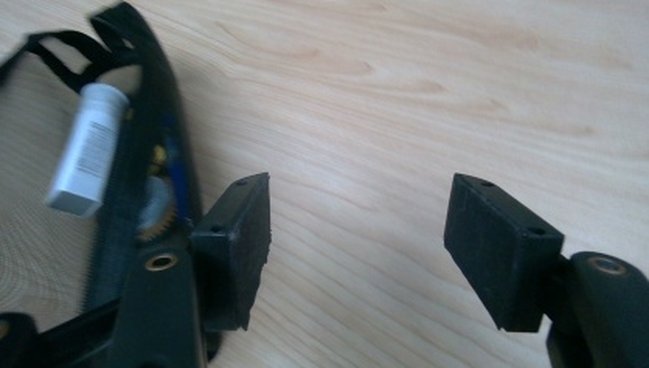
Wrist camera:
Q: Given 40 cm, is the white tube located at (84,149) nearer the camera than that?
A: Yep.
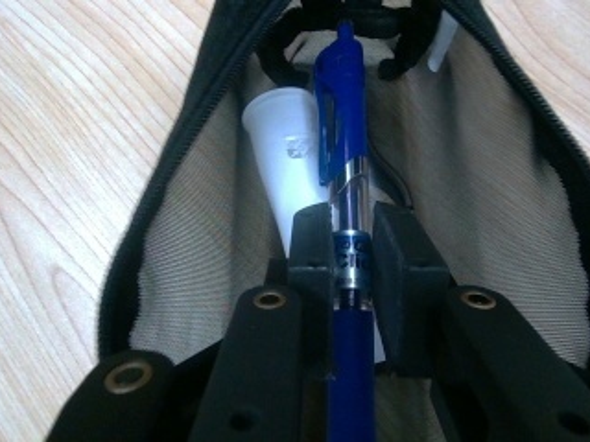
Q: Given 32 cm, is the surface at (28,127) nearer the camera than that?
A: Yep.
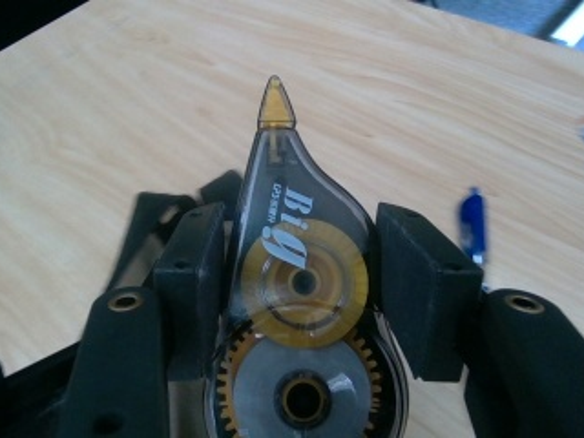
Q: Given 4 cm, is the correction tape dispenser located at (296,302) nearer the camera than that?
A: Nope.
